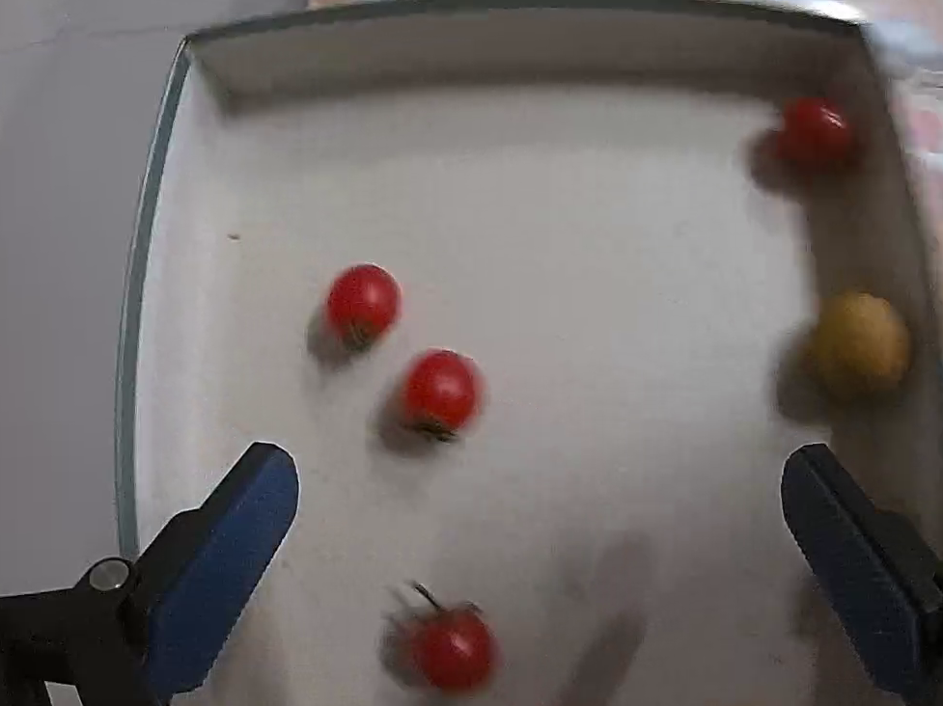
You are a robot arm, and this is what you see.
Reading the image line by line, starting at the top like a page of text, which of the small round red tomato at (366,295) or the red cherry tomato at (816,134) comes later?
The small round red tomato
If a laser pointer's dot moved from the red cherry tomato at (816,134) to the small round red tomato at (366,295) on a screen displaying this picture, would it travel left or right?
Left
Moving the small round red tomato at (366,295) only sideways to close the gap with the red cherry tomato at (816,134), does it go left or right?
Right
